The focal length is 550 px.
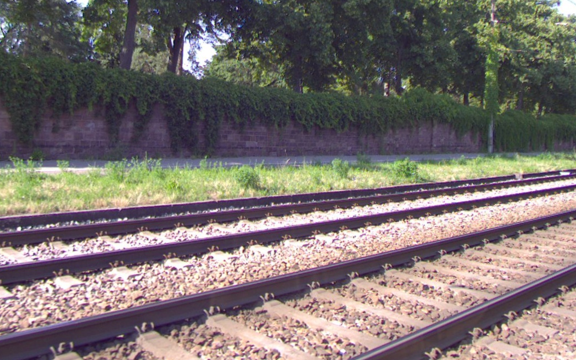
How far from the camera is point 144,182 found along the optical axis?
9443 mm

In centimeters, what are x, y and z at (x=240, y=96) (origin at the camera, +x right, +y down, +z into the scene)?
(-182, -307, 2069)

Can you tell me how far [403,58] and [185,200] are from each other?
33841mm

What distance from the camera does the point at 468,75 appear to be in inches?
1879

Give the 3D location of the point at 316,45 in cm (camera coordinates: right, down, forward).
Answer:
(134, -638, 2693)

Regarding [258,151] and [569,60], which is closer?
[258,151]

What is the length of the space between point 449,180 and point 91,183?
1055 cm

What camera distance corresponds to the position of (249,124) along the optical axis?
845 inches

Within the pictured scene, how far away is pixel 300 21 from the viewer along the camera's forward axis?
26.1 metres

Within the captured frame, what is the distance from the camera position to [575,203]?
13609 millimetres

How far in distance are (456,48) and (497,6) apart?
4287mm

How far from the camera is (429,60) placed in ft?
125

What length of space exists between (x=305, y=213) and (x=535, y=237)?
351 cm

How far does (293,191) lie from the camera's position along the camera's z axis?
37.5 ft

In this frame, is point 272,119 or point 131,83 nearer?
point 131,83

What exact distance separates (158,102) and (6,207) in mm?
11261

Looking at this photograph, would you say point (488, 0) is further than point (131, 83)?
Yes

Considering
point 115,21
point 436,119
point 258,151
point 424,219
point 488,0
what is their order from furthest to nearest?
point 488,0, point 436,119, point 115,21, point 258,151, point 424,219

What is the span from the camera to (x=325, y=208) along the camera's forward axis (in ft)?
34.7

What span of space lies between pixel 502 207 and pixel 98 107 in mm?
11171

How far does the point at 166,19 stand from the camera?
2002 centimetres

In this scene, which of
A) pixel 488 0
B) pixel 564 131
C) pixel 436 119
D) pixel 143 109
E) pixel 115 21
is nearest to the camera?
pixel 143 109

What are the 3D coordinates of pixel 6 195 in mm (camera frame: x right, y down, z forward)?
(-4155, 242, 7589)
